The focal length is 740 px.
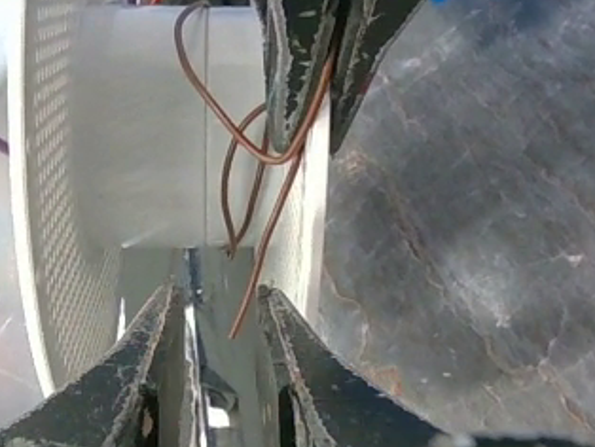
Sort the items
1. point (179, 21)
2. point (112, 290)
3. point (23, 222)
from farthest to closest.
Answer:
point (112, 290)
point (179, 21)
point (23, 222)

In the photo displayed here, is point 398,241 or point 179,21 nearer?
point 179,21

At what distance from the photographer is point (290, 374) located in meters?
0.099

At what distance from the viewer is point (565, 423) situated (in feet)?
0.895

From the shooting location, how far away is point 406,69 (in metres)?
0.364

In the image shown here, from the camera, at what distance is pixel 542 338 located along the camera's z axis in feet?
0.941

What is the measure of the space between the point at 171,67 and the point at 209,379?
8.10 inches

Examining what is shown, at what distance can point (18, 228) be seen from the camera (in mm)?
154

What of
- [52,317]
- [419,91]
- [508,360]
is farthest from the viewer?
[419,91]

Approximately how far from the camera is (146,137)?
8.40 inches

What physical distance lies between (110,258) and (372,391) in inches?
6.54

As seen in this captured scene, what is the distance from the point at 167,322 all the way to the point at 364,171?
243 mm

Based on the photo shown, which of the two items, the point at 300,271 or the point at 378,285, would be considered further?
the point at 378,285

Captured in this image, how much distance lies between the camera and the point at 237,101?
8.28 inches

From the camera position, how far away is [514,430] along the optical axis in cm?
28.2

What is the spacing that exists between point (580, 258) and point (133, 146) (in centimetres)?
17.4

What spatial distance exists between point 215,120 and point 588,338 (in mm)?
160

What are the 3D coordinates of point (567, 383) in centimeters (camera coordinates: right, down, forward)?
(9.7, 5.8, 27.6)

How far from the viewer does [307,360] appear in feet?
0.341

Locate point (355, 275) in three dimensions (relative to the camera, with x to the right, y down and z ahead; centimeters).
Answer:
(2.6, 2.4, 34.5)

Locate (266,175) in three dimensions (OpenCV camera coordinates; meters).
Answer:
(-0.009, -0.014, 0.214)

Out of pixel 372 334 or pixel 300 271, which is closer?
pixel 300 271

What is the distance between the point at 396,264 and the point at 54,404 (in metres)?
0.257
